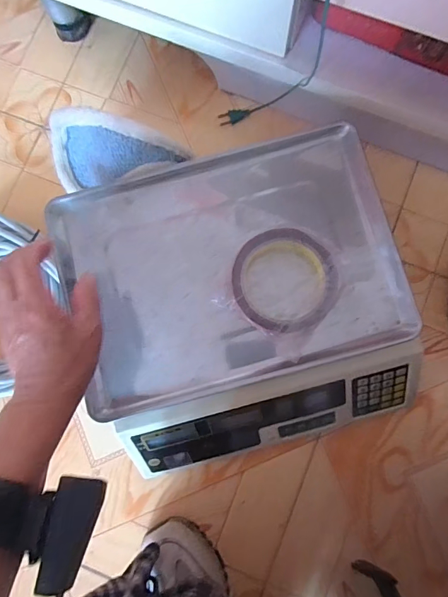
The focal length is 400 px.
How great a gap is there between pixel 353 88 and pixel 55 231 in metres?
0.36

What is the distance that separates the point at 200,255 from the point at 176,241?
30 mm

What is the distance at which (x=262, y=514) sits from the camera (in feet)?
1.61

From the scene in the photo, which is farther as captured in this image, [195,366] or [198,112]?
[198,112]

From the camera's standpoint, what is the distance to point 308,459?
0.49m

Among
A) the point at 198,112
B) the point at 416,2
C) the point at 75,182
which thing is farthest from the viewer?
the point at 198,112

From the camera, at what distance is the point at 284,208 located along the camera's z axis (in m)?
0.42

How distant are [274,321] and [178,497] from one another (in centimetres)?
26.9

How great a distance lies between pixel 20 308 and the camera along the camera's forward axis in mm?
303

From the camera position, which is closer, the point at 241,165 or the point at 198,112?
the point at 241,165

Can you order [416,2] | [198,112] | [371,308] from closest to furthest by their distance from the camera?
[416,2], [371,308], [198,112]

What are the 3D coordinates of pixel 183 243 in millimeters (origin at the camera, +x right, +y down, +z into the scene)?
(-42, -58, 412)

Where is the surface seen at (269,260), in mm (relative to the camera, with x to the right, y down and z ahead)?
(44, -37, 388)

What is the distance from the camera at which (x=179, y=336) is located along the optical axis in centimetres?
40.2

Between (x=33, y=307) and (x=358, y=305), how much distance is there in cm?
29.7

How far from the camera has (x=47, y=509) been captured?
0.886 feet

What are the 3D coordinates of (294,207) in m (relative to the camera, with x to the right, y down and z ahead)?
(0.074, -0.096, 0.417)

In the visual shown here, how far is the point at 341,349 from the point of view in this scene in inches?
15.71

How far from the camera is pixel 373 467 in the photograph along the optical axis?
0.49 meters

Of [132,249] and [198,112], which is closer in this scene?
[132,249]

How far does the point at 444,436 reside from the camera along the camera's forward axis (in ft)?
1.62

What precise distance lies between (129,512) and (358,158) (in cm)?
48.7
